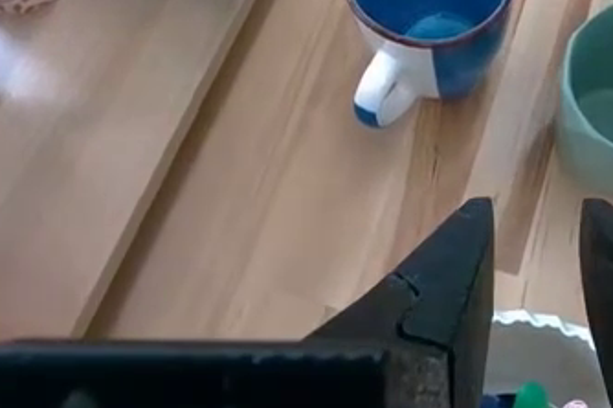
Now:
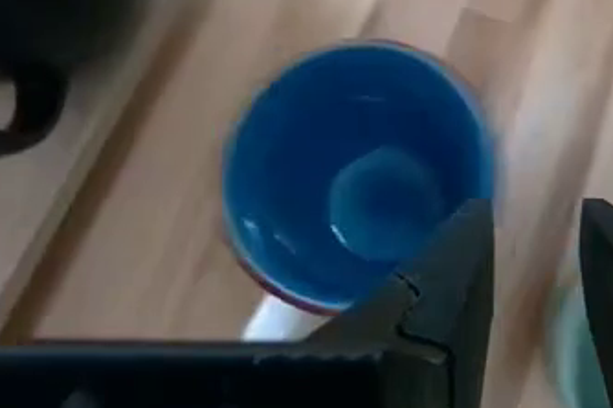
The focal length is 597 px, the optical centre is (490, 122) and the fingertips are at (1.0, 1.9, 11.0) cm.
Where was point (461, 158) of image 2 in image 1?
[497, 7]
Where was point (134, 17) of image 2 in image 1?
out of view
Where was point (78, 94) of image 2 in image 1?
out of view
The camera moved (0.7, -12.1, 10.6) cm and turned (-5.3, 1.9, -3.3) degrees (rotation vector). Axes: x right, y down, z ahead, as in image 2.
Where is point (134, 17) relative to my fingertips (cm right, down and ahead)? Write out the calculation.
Same point in image 1: out of view, so can't triangulate
Depth by eye ≈ 24.7 cm
Right of the camera ≈ -14.9 cm
Down from the camera ≈ -4.4 cm
From the fingertips = (right, down, depth) − fingertips = (-14.9, -4.4, 24.7) − (1.0, 1.9, 11.0) = (-15.9, -6.3, 13.7) cm
Between the fingers? no
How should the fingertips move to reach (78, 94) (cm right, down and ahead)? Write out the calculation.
Same point in image 1: out of view, so can't triangulate
Depth by eye ≈ 23.7 cm
Right of the camera ≈ -16.6 cm
Down from the camera ≈ -1.1 cm
From the fingertips = (right, down, depth) − fingertips = (-16.6, -1.1, 23.7) − (1.0, 1.9, 11.0) = (-17.6, -3.0, 12.7) cm
Between the fingers? no
